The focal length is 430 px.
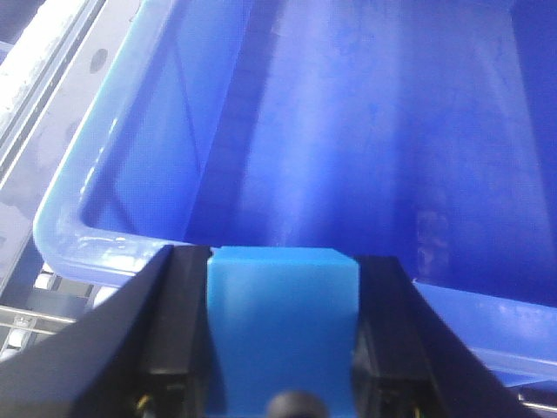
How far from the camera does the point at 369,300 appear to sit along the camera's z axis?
0.094 meters

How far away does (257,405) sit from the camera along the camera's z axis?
3.66 inches

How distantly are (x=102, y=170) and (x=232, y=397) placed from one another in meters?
0.123

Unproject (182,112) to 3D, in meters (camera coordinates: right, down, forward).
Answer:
(-0.058, -0.050, 0.284)

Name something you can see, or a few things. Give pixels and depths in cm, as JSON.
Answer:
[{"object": "large dark-blue plastic crate", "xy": [365, 140], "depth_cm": 41.1}, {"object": "small light-blue matte cube", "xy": [284, 332], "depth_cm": 9.3}]

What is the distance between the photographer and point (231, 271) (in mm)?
92

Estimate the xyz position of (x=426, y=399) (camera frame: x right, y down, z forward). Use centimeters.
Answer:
(2.4, 3.3, 6.7)

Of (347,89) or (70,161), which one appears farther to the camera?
(347,89)

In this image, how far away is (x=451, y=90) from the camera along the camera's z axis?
45.7cm

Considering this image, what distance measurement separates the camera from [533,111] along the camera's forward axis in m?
0.443

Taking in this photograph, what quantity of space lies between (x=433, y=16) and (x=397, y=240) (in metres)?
0.310

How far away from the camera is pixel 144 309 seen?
83 mm

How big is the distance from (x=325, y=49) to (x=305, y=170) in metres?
0.163

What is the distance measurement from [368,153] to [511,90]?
7.55 inches

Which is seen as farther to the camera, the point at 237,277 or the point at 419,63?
the point at 419,63

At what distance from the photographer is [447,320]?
0.534 ft

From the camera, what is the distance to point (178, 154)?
0.293 m
